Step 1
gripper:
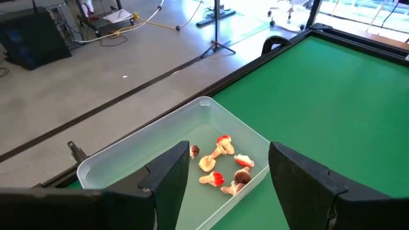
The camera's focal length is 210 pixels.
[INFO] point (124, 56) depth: 8 feet
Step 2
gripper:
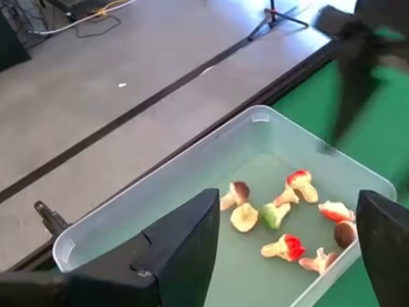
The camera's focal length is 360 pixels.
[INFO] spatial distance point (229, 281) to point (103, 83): 7 feet
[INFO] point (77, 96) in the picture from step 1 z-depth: 6 feet
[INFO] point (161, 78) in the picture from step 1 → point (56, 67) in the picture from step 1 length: 4 feet
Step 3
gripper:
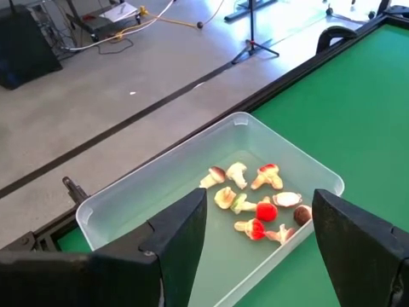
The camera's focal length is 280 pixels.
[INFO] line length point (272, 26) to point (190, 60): 3 feet
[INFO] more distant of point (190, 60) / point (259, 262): Point (190, 60)
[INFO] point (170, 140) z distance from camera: 6 feet
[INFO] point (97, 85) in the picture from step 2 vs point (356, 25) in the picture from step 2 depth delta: 6 feet
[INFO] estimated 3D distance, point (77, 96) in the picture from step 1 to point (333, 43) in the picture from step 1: 6 feet
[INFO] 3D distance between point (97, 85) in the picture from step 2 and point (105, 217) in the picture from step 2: 6 feet
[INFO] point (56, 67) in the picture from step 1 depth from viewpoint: 7 feet
